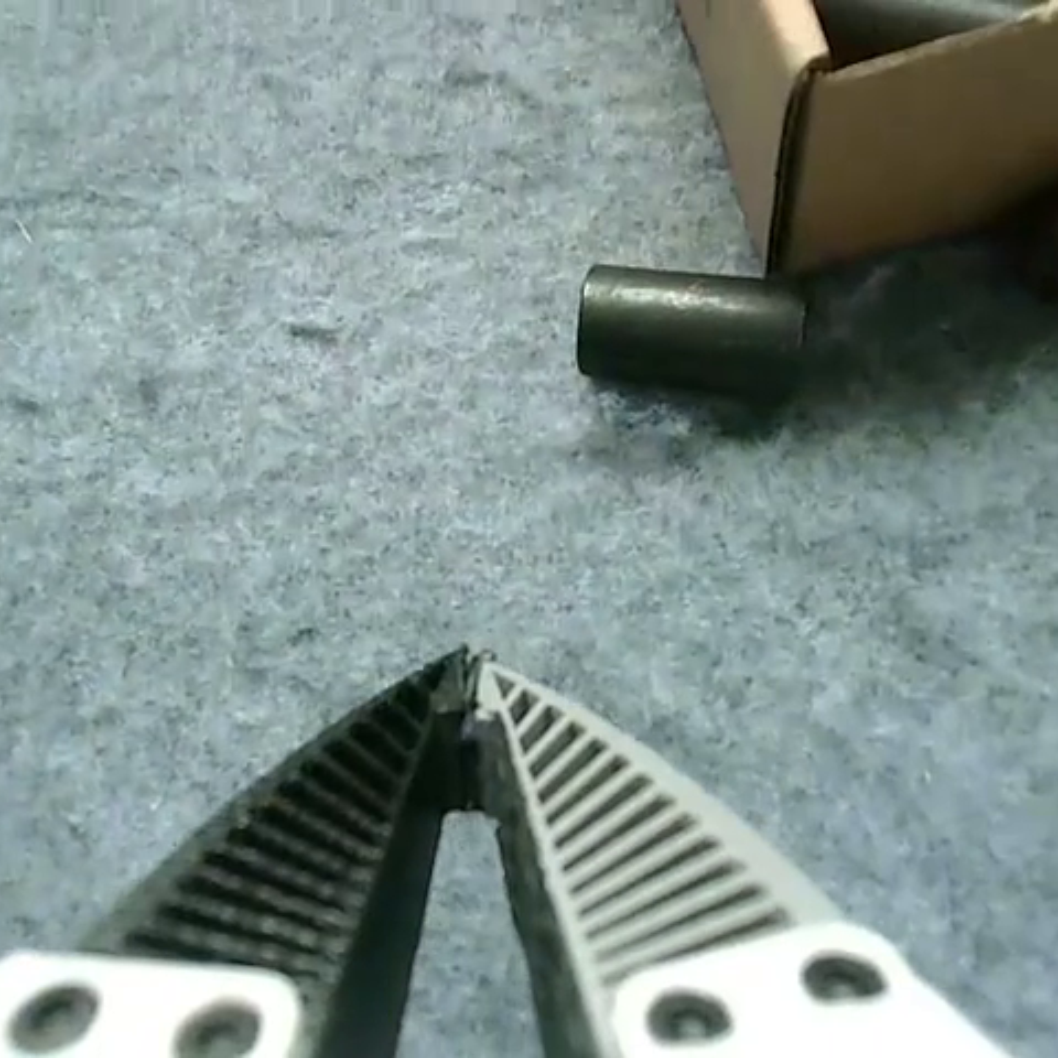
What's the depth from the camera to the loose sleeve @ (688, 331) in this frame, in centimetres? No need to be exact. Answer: 15 centimetres
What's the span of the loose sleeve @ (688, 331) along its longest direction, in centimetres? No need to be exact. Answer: 3 centimetres
